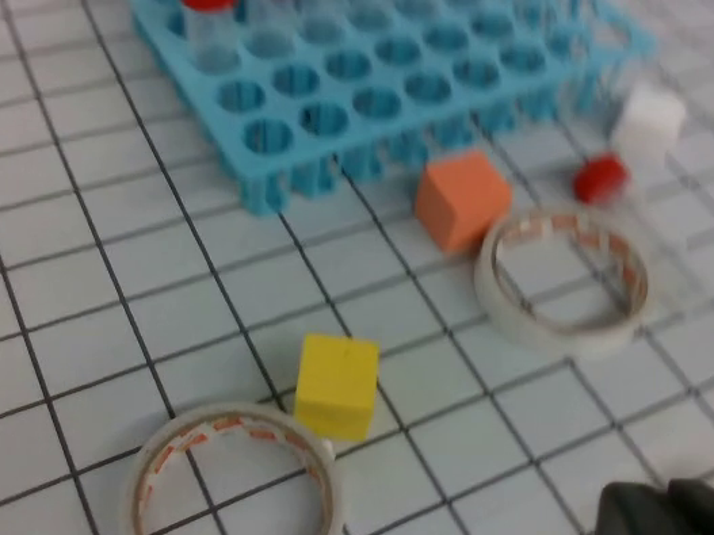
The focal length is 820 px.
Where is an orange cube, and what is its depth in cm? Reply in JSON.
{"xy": [464, 193], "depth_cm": 42.7}
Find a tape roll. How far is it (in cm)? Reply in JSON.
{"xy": [267, 425], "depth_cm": 36.2}
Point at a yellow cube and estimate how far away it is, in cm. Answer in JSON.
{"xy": [336, 386], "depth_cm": 35.2}
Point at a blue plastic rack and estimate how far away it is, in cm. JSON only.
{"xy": [361, 88], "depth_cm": 44.6}
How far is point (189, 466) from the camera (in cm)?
36.2
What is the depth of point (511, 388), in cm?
40.3
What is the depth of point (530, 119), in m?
0.520
